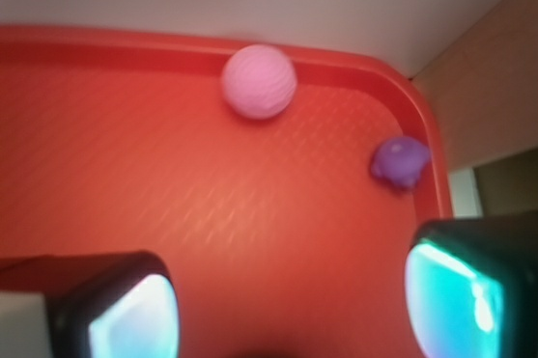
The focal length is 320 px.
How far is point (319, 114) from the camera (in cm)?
20.5
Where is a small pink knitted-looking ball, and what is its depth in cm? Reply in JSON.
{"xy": [258, 79], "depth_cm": 16.5}
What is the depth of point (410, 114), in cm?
21.0
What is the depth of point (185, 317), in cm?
15.5
